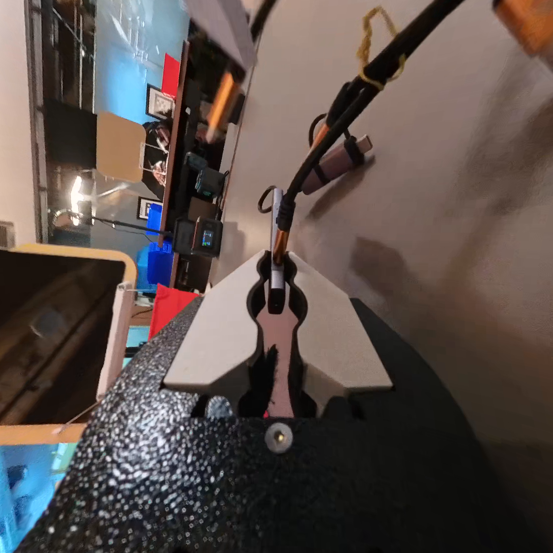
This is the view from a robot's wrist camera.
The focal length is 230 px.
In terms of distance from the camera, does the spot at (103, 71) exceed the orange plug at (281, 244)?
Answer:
yes
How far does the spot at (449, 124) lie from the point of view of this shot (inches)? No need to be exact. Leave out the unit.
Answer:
4
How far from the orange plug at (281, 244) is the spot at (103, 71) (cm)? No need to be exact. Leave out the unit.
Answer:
415
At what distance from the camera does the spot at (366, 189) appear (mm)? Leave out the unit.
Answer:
134
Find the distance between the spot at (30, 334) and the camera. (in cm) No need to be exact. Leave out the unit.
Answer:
41
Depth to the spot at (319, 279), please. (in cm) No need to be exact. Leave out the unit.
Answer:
11
